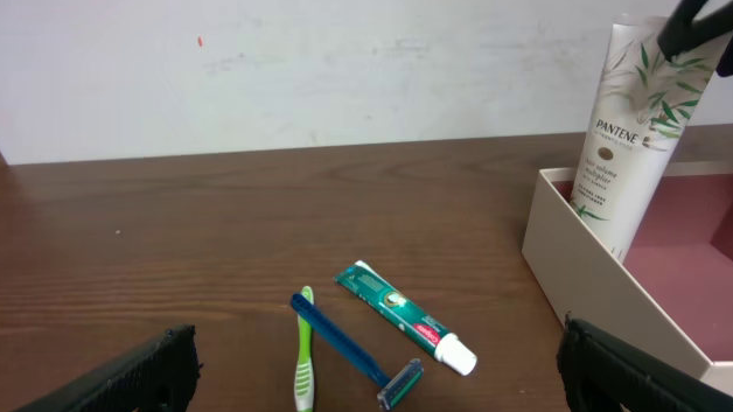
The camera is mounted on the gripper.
Length of the straight line joining the spot at [334, 141] and the spot at [341, 316], in inches? Answer in JSON.

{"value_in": 14.0}

Could you check which is nearer to the camera, the spot at [421, 141] or the spot at [155, 265]? Answer in JSON.

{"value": "spot at [155, 265]"}

Along the viewing direction, how far away is the spot at [334, 141], in inches? Answer in JSON.

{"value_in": 24.0}

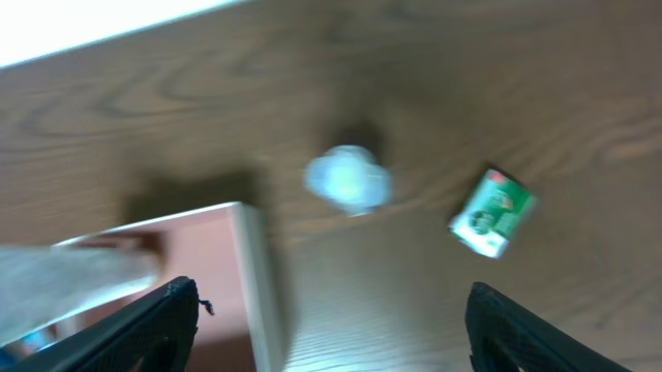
Length of the straight line joining the spot at [462, 274] and the spot at [524, 144], in inches? Answer in JSON.

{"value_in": 7.1}

Could you check which is nearer to the camera, the spot at [524, 144] or the spot at [333, 174]? Answer in JSON.

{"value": "spot at [333, 174]"}

Along the viewing direction, how far away is the spot at [462, 274], in inches? Answer in JSON.

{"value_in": 15.6}

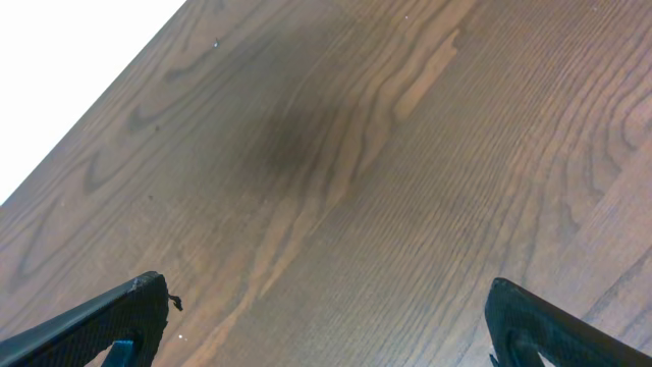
Length of the straight line joining the spot at [308, 338] and the spot at [84, 233], in inches? Answer in JSON.

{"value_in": 11.5}

Could you check which is nearer to the camera, the spot at [308, 338] or the spot at [123, 72]? Answer in JSON.

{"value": "spot at [308, 338]"}

Along the viewing direction, how far away is the spot at [84, 233], in inches? Answer in JSON.

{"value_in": 15.2}

